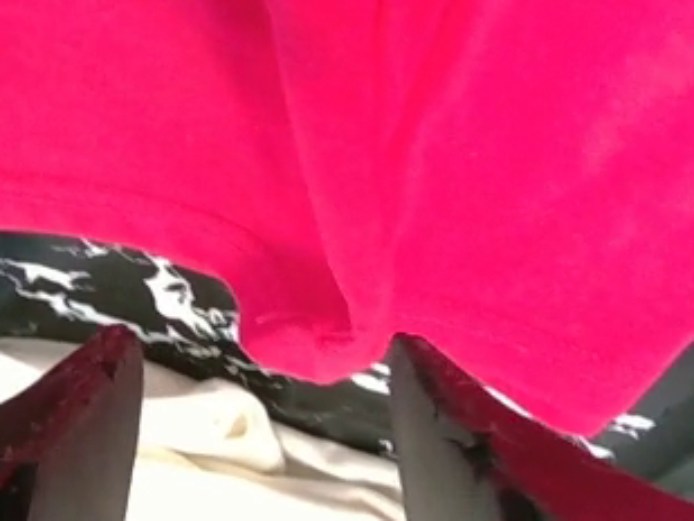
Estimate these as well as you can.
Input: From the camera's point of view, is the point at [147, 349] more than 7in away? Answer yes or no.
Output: Yes
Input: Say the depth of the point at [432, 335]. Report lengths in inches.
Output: 9.5in
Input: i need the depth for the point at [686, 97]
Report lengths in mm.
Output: 176mm
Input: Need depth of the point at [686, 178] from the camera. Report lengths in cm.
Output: 19.1cm
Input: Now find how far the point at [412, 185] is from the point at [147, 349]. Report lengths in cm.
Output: 12.7cm
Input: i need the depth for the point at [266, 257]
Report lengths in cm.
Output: 22.1cm
